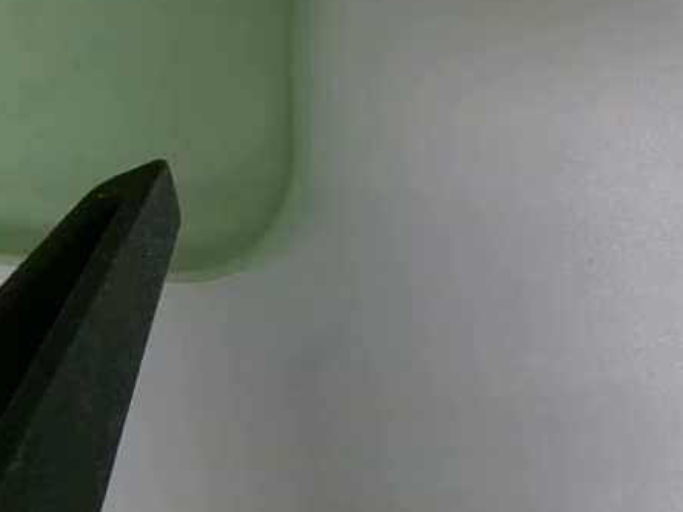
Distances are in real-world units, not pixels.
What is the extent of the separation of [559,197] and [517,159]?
1.4 centimetres

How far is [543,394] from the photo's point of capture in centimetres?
25.4

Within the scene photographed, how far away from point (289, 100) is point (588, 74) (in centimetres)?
7.1

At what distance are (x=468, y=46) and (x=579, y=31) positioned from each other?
2.6 cm

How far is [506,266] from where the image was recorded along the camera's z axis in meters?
0.244

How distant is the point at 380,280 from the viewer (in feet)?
0.832

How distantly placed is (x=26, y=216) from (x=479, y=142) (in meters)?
0.119

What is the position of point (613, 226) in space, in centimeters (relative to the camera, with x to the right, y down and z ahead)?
(6.5, -0.7, 23.4)

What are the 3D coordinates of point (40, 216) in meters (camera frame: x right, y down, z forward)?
(-0.076, -0.010, 0.268)

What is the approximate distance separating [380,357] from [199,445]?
60mm

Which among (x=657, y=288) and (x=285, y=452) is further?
(x=285, y=452)

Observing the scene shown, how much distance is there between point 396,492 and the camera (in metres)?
0.274

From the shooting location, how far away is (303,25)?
23.5cm

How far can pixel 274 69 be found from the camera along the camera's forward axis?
0.787 feet

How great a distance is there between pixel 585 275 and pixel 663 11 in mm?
66

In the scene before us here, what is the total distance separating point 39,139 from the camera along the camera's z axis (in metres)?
0.261

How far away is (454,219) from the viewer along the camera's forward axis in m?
0.243

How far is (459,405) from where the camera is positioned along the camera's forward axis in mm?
260

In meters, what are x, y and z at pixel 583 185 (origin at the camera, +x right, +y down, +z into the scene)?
(0.058, -0.017, 0.232)
